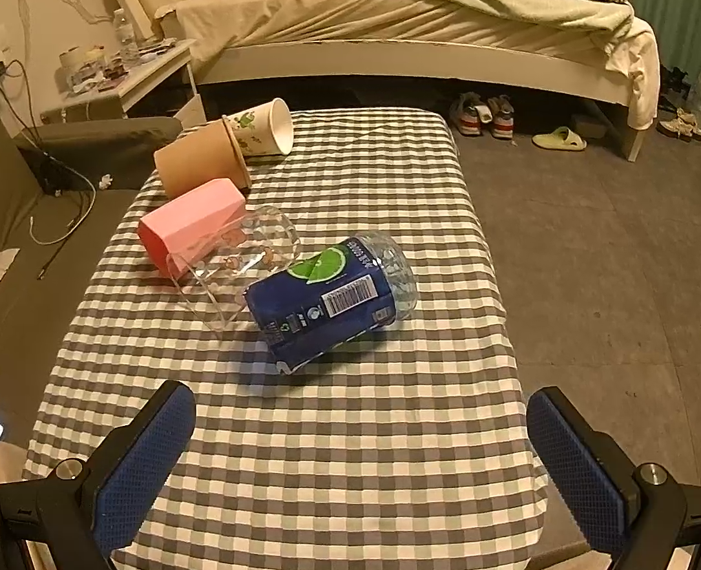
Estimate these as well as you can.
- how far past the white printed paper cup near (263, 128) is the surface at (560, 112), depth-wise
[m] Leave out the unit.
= 1.09
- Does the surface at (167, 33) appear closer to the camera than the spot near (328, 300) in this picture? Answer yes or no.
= no
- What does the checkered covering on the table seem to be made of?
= Woven fabric
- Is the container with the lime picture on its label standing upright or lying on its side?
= Lying on its side
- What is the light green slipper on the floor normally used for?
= It is worn on the foot, usually indoors.
